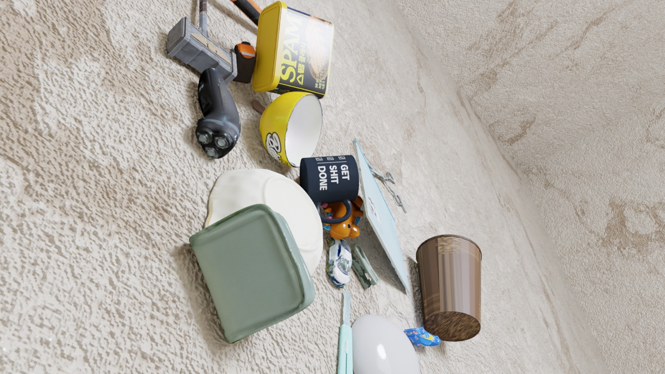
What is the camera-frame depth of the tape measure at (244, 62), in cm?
76.5
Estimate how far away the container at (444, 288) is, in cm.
92.2
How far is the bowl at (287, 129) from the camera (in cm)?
74.7
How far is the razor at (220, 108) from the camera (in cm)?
64.3
